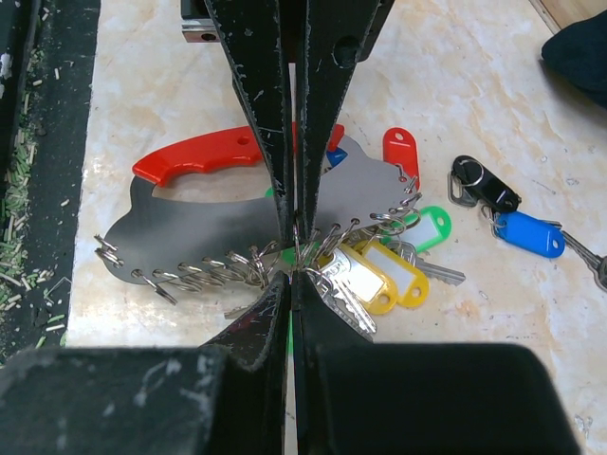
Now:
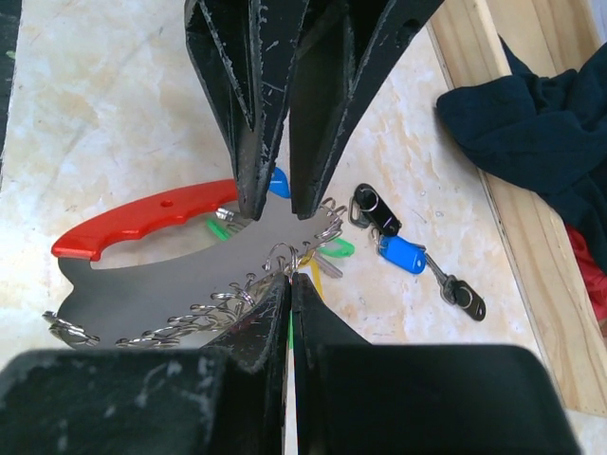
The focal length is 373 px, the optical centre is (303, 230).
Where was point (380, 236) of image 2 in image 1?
[495, 214]
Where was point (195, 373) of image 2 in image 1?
on the gripper
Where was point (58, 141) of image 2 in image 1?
[129, 152]
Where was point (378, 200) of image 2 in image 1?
[484, 172]
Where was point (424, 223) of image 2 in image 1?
[552, 194]
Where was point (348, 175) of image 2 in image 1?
[440, 149]
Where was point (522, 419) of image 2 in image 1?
on the gripper
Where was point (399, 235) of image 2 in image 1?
[520, 211]
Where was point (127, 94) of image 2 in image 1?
[190, 99]
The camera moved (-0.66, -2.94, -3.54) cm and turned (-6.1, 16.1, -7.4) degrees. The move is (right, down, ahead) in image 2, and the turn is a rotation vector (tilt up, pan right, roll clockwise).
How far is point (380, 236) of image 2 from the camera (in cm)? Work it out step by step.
In image 1: (495, 214)
Lens distortion: small
With the camera's turn undone = (495, 214) rotated by (6.1, -16.1, 7.4) degrees = (380, 194)
Disparity in y = 194 - 236 = -42 px
Pixels from centre = 194 - 230 = -36 px
Depth = (focal length * move down - pixels from centre * move ahead) / disparity = (373 * (-2.94) - (-36) * (-3.54)) / (-42) = (-1096.62 - 127.44) / (-42) = -1224.06 / (-42) = 29.1 cm
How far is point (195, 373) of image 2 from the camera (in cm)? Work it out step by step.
In image 1: it moves with the camera, so can't triangulate
Depth: about 3.4 cm
